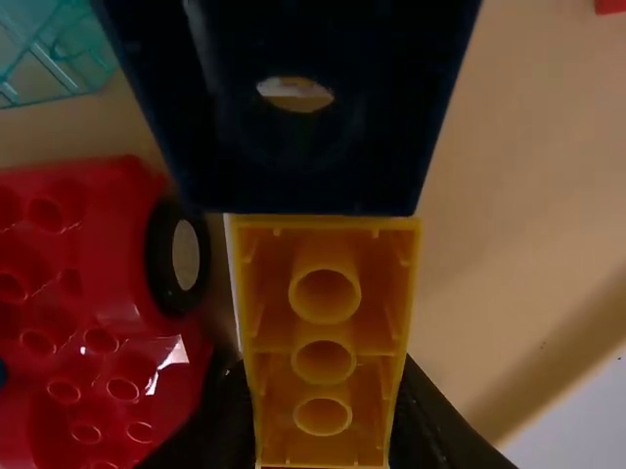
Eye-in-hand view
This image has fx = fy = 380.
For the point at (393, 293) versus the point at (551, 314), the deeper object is the point at (551, 314).
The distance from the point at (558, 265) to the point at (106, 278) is 0.109 m.
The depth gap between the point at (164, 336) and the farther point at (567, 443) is 0.051 m.
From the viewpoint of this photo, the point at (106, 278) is 0.076 m away.
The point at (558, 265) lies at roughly 0.101 m from the camera.
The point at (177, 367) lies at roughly 0.097 m from the camera.
